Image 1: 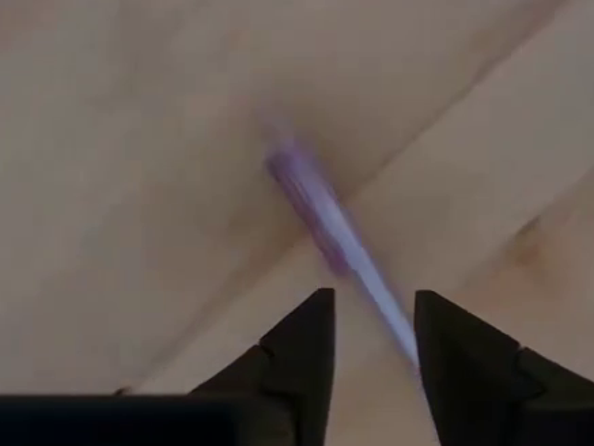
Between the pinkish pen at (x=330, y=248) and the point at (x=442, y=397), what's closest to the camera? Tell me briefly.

The point at (x=442, y=397) is nearer the lens.

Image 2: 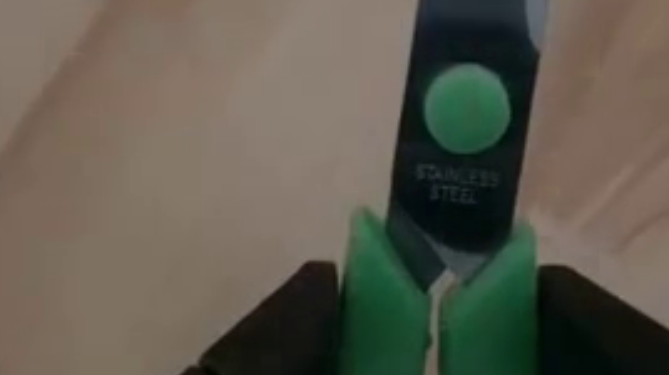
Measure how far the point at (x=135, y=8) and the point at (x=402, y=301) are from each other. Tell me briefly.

~0.166 m

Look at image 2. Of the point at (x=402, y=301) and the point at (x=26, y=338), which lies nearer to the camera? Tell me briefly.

The point at (x=402, y=301) is in front.

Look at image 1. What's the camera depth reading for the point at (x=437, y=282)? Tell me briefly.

The point at (x=437, y=282) sits about 0.149 m away.

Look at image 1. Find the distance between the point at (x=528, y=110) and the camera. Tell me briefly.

Somewhere near 0.138 m.

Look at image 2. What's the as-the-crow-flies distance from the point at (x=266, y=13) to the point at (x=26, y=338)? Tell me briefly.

Somewhere around 0.113 m.

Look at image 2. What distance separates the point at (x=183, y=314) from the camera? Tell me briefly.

The depth is 0.226 m.

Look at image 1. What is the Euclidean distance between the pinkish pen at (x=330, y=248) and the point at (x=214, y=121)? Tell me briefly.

Roughly 0.053 m.

